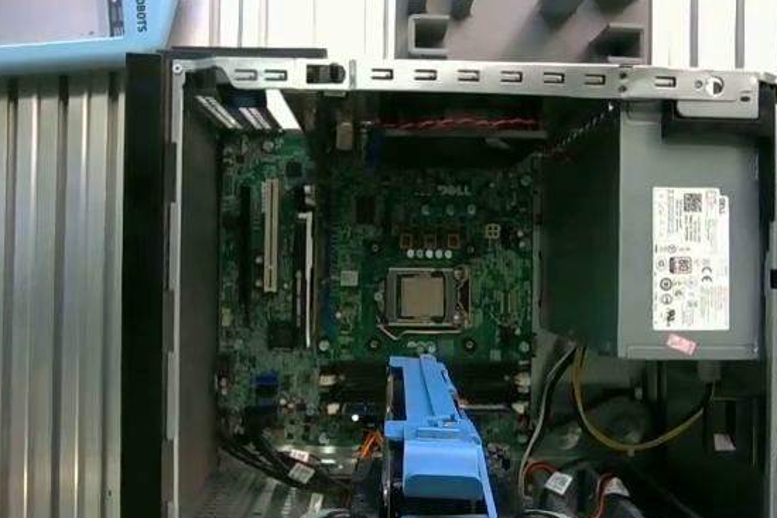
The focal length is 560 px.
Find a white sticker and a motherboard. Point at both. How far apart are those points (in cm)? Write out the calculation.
White sticker: pixel (690, 218), depth ≈ 30.2 cm
Motherboard: pixel (360, 260), depth ≈ 43.6 cm
Difference in the image plane ≈ 18.9 cm
Depth difference = 43.6 - 30.2 = 13.4 cm
Straight-line distance = √(difference in the image plane² + depth difference²) = √(18.9² + 13.4²) = 23.2 cm
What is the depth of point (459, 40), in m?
0.45
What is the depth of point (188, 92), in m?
0.29
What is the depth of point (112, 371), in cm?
44.5
